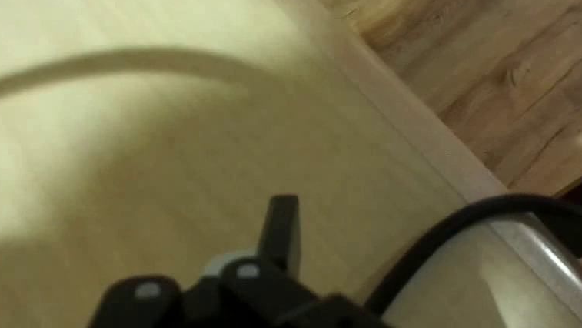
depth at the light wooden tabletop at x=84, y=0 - 24.6 centimetres
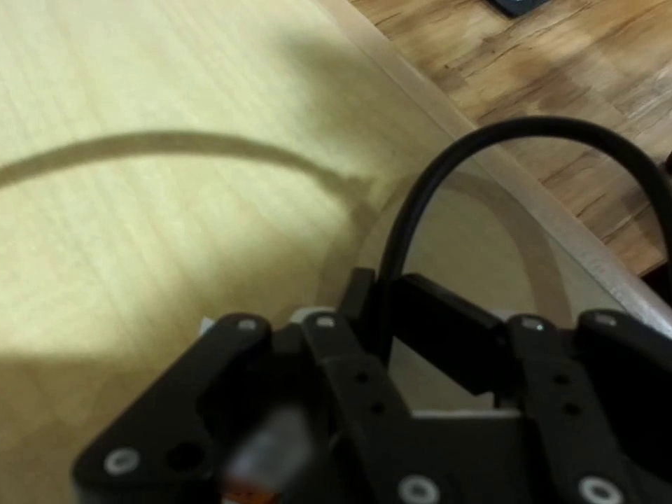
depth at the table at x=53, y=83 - 20.1 centimetres
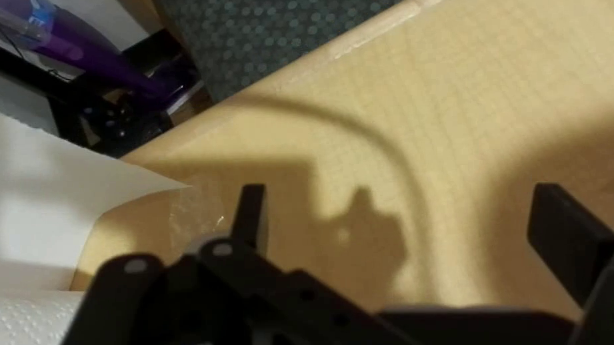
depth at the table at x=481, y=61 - 33.8 centimetres
